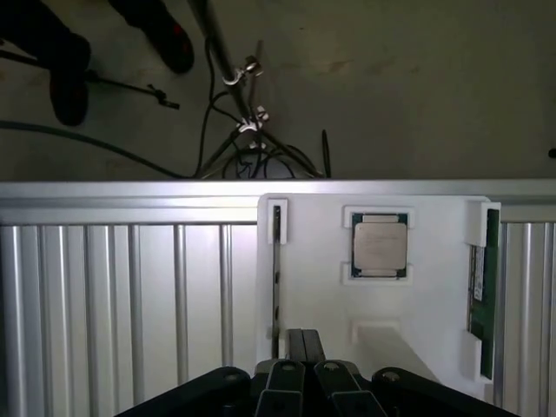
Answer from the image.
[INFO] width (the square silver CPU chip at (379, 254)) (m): 0.043
